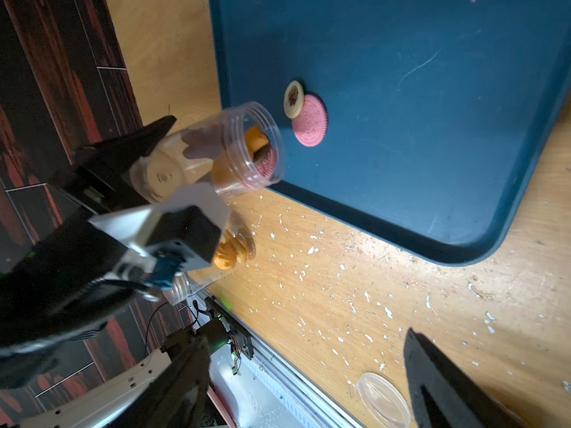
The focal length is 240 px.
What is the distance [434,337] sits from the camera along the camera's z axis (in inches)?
7.87

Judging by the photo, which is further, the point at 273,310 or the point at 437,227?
the point at 273,310

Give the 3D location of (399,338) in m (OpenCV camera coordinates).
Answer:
(0.114, 0.115, 0.228)

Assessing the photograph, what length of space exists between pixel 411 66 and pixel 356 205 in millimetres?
107

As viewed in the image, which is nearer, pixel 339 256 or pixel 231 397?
pixel 339 256

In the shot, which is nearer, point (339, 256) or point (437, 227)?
point (437, 227)

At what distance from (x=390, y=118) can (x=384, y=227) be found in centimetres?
8.2

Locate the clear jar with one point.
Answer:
(217, 148)

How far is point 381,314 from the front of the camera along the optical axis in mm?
237

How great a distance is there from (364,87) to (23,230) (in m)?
0.76

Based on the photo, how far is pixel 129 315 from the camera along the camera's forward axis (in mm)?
760

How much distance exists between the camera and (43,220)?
0.60 meters

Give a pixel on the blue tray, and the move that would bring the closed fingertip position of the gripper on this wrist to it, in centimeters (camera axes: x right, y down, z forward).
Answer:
[439, 148], offset (9.5, -9.1, 5.7)

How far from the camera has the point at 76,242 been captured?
0.18m

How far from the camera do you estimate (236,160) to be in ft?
0.56

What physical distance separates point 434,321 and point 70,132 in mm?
791

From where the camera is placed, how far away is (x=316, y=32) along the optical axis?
0.631ft

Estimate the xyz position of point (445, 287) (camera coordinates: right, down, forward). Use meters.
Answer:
(0.127, 0.054, 0.179)

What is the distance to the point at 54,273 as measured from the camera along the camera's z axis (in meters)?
0.17
